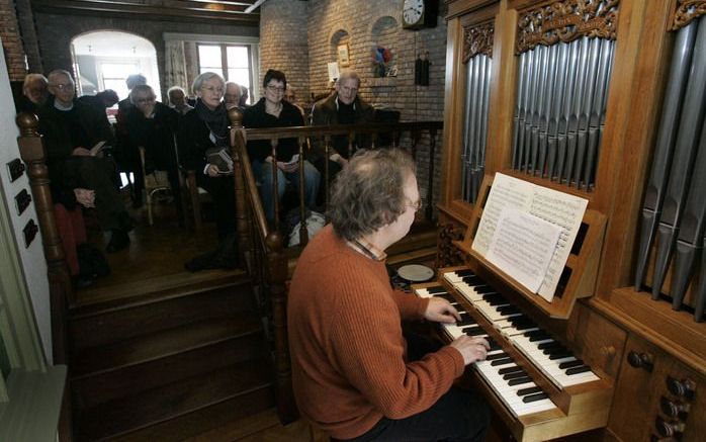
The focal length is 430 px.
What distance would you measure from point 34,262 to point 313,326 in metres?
1.72

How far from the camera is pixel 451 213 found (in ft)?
6.97

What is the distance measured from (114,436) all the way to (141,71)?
46.9ft

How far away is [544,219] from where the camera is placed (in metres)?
1.47

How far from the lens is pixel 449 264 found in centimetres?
223

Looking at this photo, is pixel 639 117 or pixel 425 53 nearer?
pixel 639 117

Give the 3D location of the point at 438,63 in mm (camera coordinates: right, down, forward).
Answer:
(1030, -1901, 5203)

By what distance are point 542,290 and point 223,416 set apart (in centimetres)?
194

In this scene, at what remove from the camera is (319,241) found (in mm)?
1407

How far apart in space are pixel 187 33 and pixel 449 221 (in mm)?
9481

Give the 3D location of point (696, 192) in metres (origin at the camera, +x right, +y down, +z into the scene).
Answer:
(0.84, -0.07, 1.06)

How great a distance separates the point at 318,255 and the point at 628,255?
919 mm

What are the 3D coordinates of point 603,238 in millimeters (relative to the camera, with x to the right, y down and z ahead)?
(759, 52, 1310)

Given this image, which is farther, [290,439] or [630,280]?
[290,439]

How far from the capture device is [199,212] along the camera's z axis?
3721 millimetres

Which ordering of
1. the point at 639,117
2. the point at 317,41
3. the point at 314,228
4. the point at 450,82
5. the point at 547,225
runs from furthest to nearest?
the point at 317,41
the point at 314,228
the point at 450,82
the point at 547,225
the point at 639,117

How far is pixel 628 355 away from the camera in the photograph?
124 centimetres

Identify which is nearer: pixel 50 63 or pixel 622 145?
pixel 622 145

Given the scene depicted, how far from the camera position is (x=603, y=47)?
50.0 inches

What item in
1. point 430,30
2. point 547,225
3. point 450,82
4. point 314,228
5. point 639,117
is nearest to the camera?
point 639,117

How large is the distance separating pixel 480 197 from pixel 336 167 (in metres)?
2.17

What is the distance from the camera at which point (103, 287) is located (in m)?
2.77

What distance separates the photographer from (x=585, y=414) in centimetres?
129
